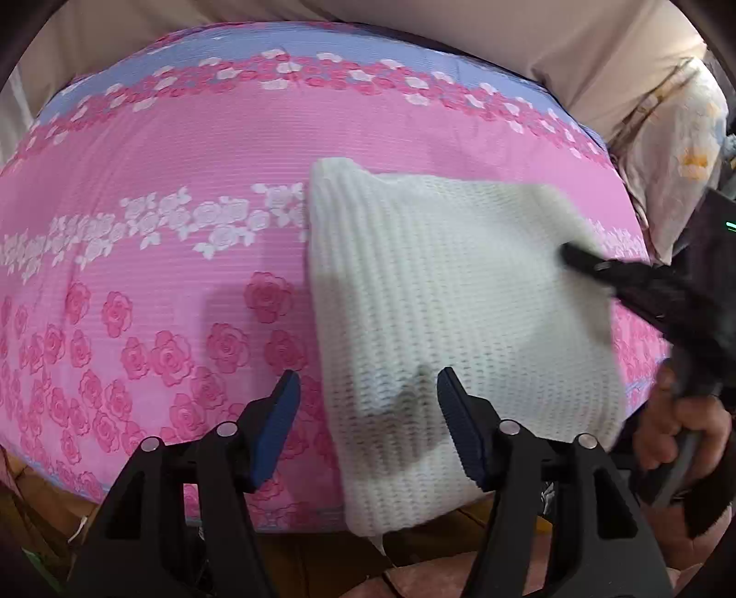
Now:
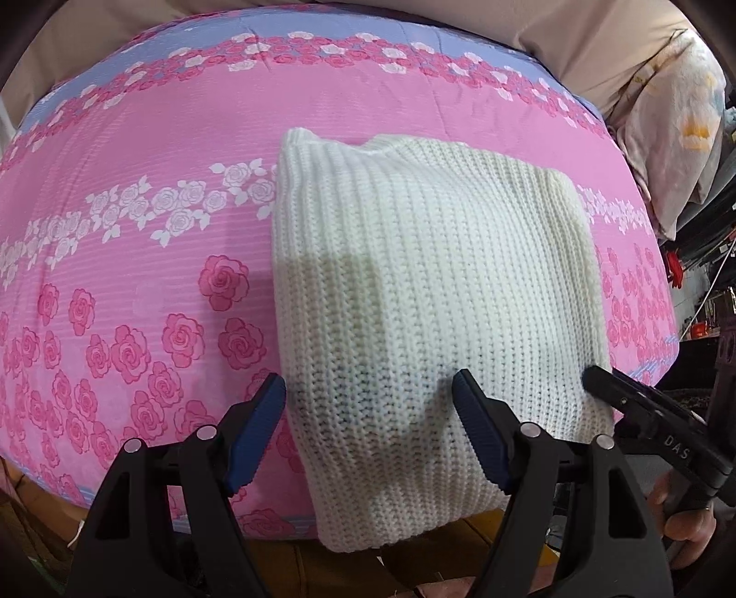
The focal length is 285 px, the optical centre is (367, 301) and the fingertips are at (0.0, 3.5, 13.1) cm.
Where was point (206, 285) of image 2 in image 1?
[252, 299]
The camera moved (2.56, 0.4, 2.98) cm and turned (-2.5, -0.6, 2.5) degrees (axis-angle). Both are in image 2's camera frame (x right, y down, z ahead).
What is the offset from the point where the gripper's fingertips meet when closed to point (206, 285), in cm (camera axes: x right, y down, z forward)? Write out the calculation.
Same point in image 1: (252, 299)
Lens distortion: too large to triangulate
Depth by eye ~ 17.1 cm
Right of the camera ~ -10.9 cm
Down from the camera ~ -1.1 cm
Offset = (right, down, depth) - fingertips = (-10.9, -1.1, 17.1) - (0.0, 3.5, 13.1) = (-10.9, -4.6, 4.0) cm
If I closed now, would that point be between the fingertips? no
